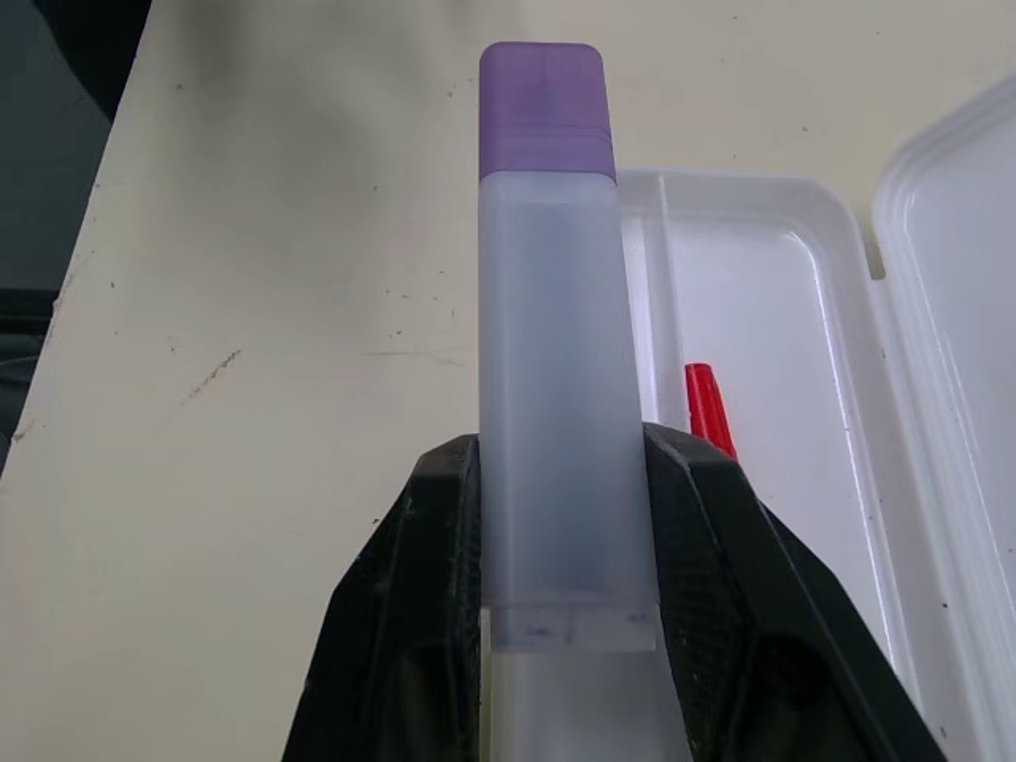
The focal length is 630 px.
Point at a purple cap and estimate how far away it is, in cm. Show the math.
Position in the image: (545, 119)
Opposite edges: (480, 111), (607, 111)
Apparent size = 607 - 480 = 127 px
True size ≈ 2.2 cm
Distance from the camera = focal length × true size / apparent size = 630 × 2.2 / 127 = 10.9 cm
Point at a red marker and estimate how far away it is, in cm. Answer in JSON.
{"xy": [707, 400], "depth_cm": 14.9}
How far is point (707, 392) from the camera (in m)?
0.150
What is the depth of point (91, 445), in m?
0.148
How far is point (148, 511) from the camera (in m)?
0.142
